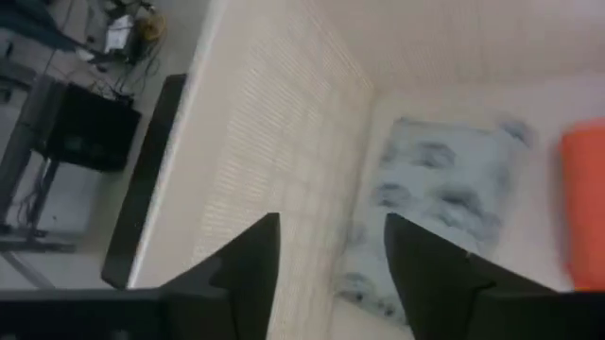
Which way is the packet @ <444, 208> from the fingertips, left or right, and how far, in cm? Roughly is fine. Close to 11 cm to the right.
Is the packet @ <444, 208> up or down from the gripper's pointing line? In the gripper's frame, pointing straight at the packet @ <444, 208> requires the gripper to move down.
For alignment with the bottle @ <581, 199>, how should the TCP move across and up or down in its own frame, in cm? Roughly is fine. Move 18 cm to the right and 3 cm down.
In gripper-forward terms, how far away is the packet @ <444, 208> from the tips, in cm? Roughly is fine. Estimated 13 cm.
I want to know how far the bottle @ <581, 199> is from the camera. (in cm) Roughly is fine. Around 21 cm.
